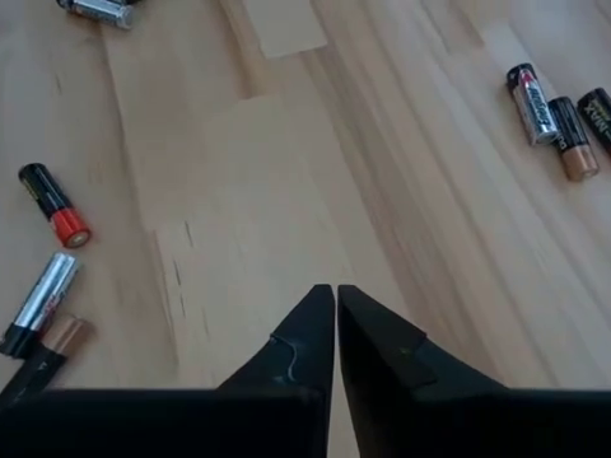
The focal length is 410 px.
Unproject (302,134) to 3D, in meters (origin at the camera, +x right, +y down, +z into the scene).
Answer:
(-0.002, -0.054, 0.235)

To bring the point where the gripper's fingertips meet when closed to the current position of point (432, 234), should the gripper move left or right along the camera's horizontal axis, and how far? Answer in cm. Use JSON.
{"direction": "right", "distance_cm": 5.8}

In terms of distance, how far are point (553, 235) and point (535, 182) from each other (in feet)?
0.10

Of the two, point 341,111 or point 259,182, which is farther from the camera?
point 341,111

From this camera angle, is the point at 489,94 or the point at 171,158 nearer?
the point at 171,158

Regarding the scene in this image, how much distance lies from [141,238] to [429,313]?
147mm

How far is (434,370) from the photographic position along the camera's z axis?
0.204ft

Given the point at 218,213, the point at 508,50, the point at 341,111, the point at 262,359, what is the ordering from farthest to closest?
the point at 508,50 > the point at 341,111 > the point at 218,213 > the point at 262,359

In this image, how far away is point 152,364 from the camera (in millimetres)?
184

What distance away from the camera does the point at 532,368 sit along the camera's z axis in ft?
0.63

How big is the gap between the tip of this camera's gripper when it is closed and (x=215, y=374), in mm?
100

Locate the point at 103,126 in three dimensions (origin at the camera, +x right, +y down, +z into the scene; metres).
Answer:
(-0.115, -0.058, 0.230)

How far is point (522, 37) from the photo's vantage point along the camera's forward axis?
0.892 feet

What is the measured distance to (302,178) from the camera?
0.735 feet

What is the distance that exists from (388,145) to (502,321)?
109 millimetres

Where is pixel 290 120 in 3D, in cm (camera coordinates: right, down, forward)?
(-0.9, -6.3, 23.8)

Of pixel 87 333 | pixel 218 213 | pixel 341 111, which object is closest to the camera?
pixel 87 333

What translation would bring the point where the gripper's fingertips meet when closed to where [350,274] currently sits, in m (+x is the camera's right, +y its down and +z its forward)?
(0.015, 0.003, 0.096)

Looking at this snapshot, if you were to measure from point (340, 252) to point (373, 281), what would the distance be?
0.071 feet

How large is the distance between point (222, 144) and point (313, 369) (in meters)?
0.19

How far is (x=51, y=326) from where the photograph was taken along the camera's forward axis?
180 mm

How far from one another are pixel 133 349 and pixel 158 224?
6.2 cm

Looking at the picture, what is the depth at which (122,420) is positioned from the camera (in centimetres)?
3.5

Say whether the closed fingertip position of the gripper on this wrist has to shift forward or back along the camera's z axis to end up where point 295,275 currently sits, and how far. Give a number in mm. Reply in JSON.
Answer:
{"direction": "forward", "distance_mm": 94}

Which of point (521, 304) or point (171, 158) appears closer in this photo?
point (521, 304)

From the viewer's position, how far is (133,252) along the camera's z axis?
20.4 centimetres

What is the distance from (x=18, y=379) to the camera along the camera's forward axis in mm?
167
